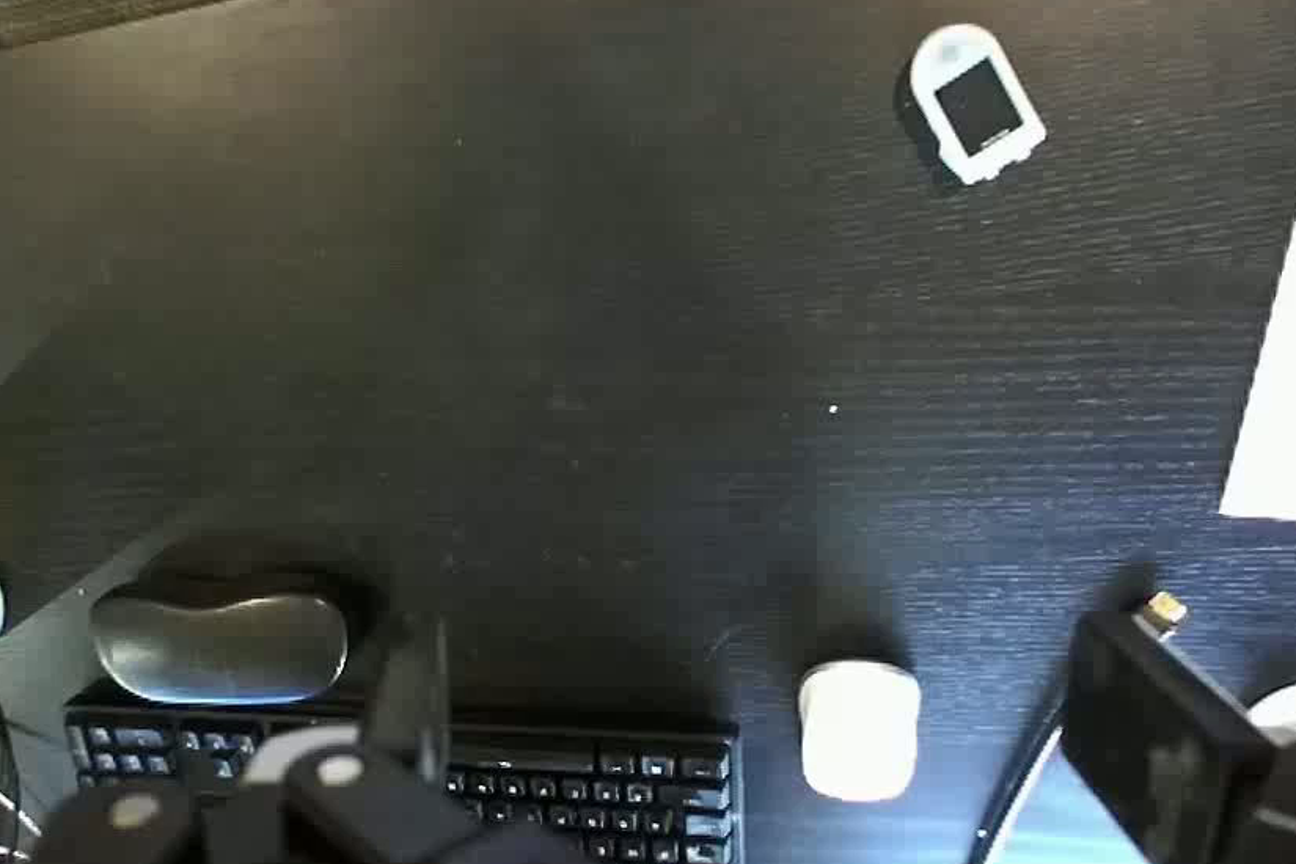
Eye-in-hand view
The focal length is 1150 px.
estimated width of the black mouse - 0.075 meters.
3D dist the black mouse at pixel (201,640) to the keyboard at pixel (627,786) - 0.264 meters.
